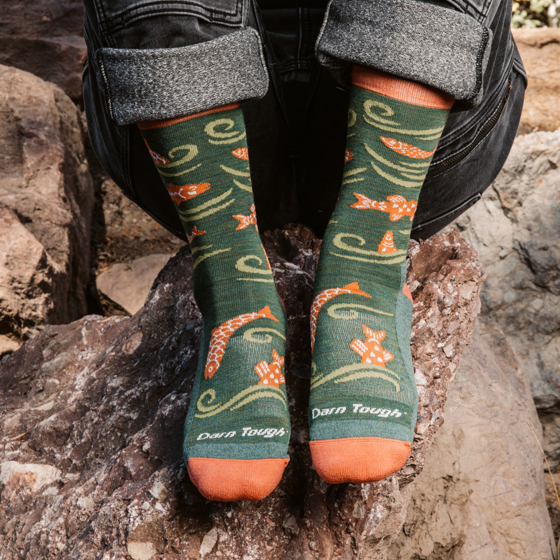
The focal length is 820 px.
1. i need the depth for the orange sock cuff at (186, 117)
~808 mm.
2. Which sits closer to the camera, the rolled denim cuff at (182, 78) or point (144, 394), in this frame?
The rolled denim cuff at (182, 78).
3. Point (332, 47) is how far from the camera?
~811 mm.
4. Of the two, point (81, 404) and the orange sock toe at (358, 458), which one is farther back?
Point (81, 404).
